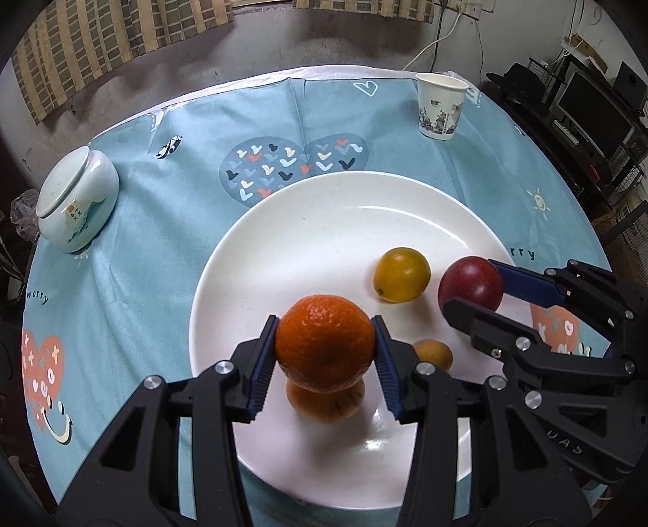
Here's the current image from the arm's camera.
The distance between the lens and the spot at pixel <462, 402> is 6.1 centimetres.
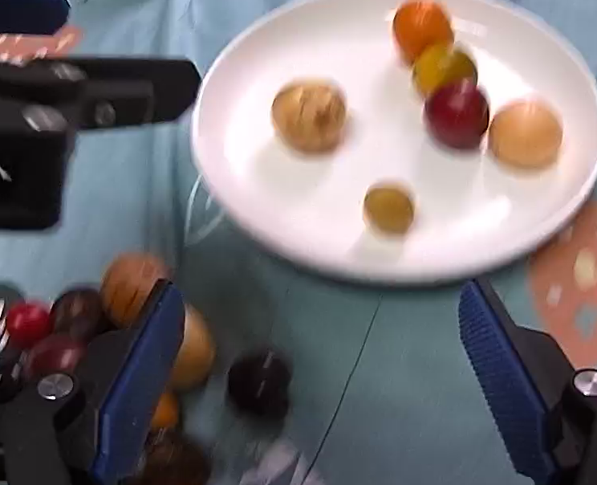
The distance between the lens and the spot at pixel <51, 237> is 30.1 centimetres.
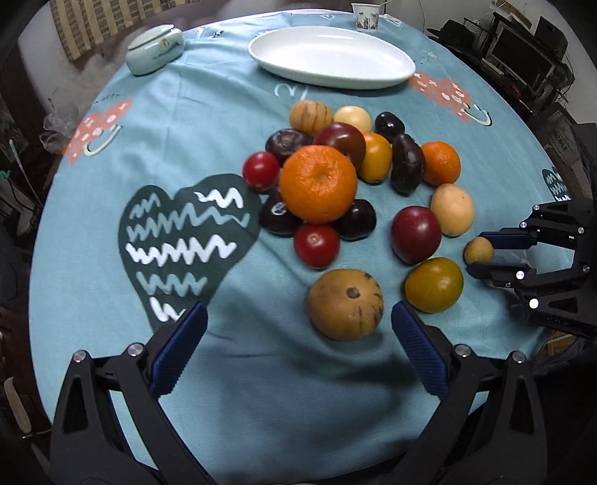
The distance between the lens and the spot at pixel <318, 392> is 11.9 centimetres.
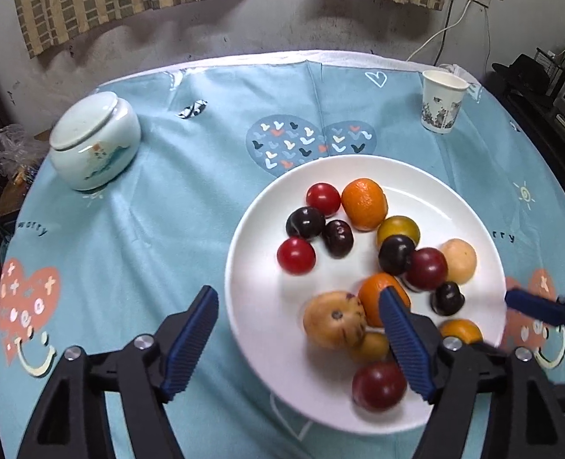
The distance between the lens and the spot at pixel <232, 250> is 20.7 centimetres.
